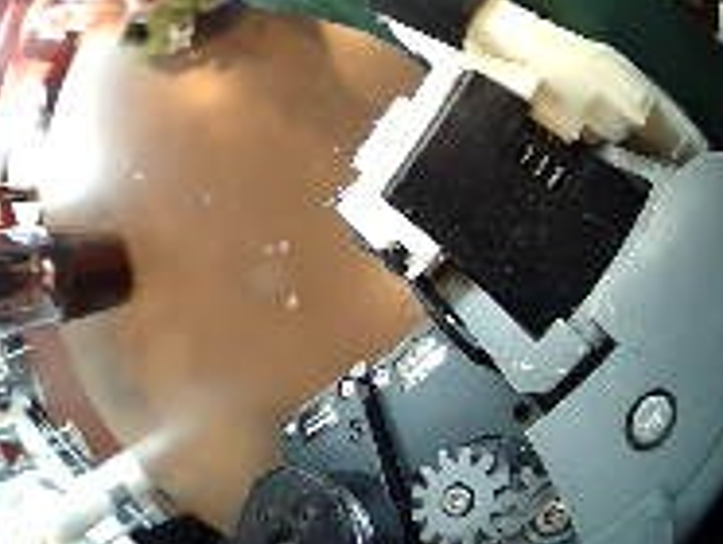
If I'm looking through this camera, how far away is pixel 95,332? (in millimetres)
341 millimetres
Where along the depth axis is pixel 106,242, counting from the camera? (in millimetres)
255 millimetres
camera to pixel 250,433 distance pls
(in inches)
11.1 inches
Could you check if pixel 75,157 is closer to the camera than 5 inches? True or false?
false
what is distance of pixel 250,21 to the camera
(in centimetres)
18.2 centimetres
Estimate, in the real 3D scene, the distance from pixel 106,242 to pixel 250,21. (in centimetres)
29.5 centimetres
